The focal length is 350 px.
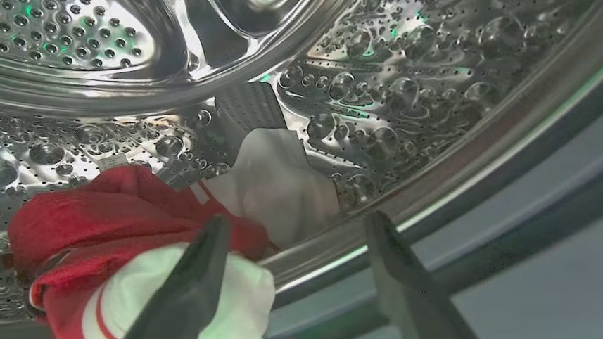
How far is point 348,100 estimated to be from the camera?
30.3cm

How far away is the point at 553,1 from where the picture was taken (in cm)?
21.9

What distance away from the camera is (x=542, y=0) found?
8.76 inches

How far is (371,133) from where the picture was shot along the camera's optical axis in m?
0.290

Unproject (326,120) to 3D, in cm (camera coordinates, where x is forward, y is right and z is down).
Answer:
(31.1, 2.3, -4.3)

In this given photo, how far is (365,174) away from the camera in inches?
11.15

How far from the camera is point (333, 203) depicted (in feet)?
0.911

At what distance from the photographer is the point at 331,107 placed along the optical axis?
0.311 metres

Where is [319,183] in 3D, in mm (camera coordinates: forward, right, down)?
(283, 15, 12)

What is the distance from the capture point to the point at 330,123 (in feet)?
1.014

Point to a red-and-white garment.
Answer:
(138,252)
